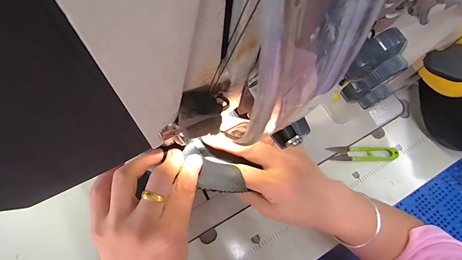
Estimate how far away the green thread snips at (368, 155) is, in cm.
46.8
